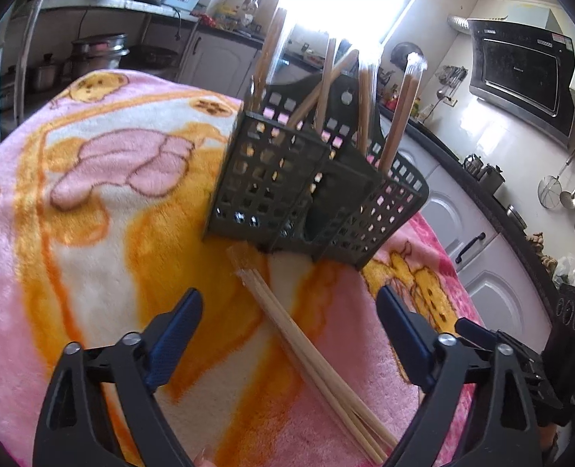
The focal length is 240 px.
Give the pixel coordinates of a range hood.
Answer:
[524,74]

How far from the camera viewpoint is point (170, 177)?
215 millimetres

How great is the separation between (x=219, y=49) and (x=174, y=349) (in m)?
1.572

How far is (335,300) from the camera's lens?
208mm

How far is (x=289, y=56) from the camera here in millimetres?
1131

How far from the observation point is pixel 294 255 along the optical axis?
22.2cm

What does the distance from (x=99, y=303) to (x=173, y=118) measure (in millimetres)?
296

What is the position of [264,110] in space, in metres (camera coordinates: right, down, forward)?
(-0.020, -0.109, 0.188)

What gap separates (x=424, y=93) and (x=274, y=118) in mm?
2189

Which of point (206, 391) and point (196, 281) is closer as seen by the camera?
point (206, 391)

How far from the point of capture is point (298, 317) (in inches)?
6.95

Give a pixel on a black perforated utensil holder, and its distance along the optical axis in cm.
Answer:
[286,185], 16.8 cm

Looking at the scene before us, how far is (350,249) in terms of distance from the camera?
23.2 cm

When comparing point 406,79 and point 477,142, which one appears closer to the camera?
point 406,79

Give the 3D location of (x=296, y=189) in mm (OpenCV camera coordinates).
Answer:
(7, -33, 171)

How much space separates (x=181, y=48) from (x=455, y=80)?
6.699 ft

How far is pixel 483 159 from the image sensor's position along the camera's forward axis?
1.013m

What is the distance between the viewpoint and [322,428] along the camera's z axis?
0.383 ft

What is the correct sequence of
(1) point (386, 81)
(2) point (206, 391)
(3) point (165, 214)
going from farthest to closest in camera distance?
1. (1) point (386, 81)
2. (3) point (165, 214)
3. (2) point (206, 391)
